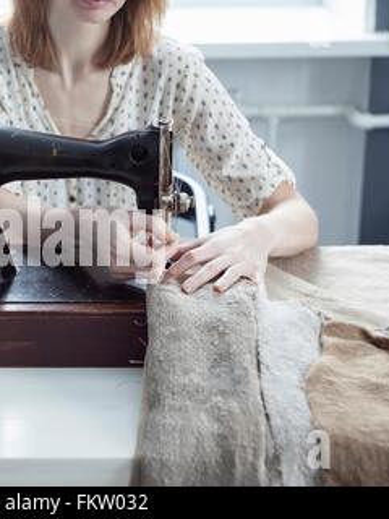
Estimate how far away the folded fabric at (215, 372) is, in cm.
209.5
